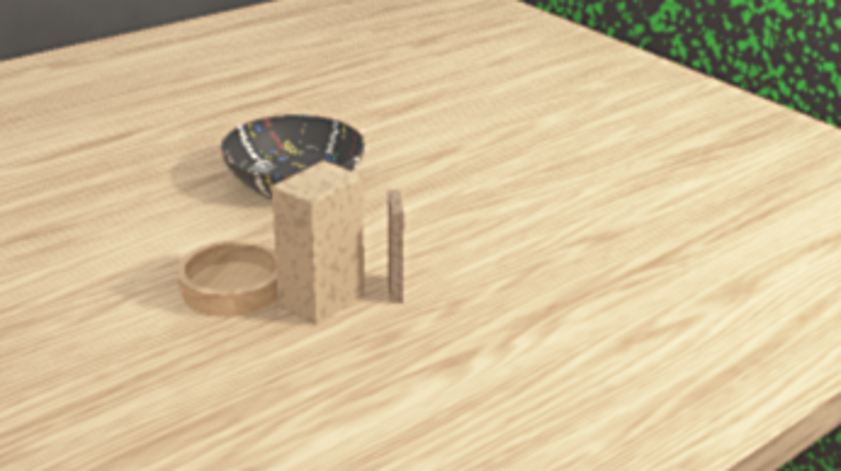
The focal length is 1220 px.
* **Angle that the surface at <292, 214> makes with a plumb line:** 0 deg
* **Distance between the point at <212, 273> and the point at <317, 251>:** 92 millimetres
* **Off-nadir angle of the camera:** 60 deg
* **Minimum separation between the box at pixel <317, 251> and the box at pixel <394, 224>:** 14 millimetres
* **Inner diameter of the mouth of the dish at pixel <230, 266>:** 51 millimetres
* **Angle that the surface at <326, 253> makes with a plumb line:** 0 deg
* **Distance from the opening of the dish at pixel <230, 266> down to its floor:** 12 millimetres
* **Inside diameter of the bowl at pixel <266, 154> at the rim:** 91 millimetres
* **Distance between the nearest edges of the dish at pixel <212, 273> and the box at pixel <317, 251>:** 4 millimetres
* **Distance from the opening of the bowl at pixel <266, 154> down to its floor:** 22 millimetres
